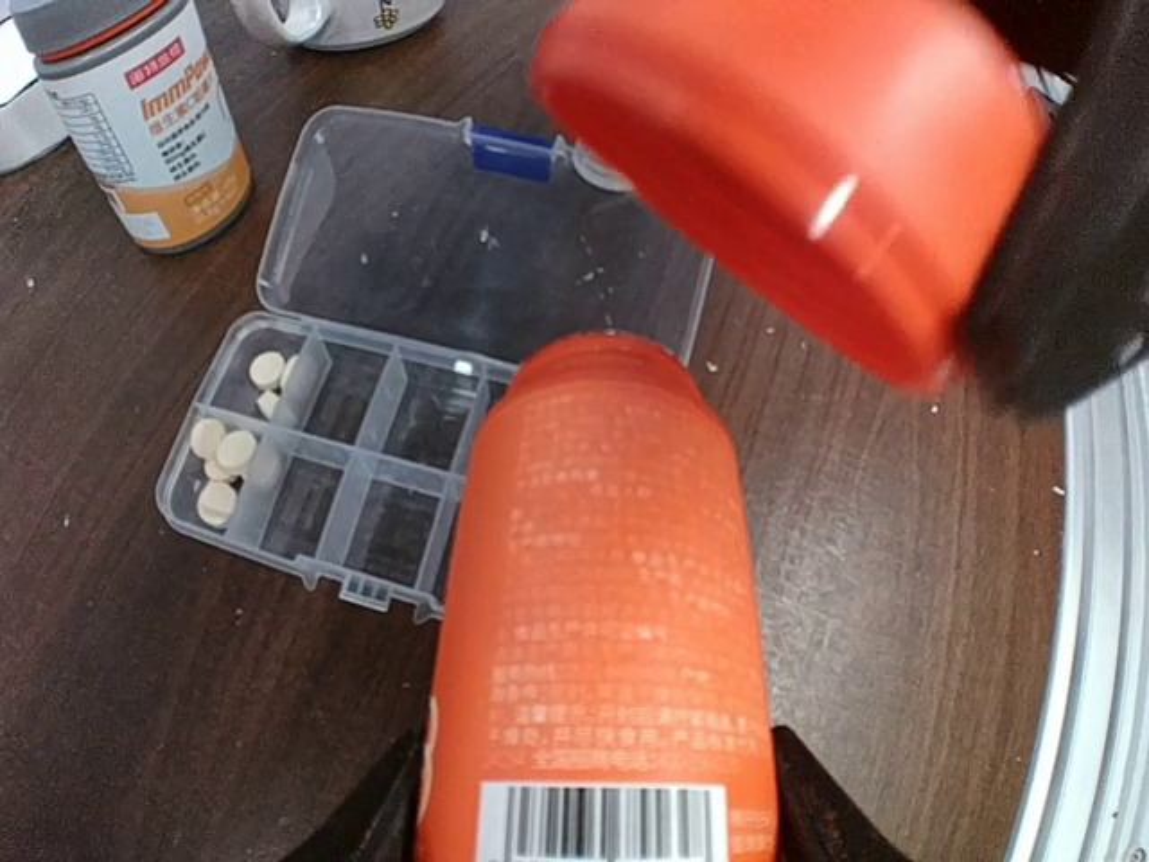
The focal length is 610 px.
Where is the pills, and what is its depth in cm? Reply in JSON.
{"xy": [230, 449], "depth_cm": 14.7}
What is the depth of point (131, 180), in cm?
14.0
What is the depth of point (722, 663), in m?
0.072
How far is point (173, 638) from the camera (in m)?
0.132
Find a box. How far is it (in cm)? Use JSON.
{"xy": [306, 507], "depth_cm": 15.1}
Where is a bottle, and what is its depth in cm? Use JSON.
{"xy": [604, 593], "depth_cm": 7.3}
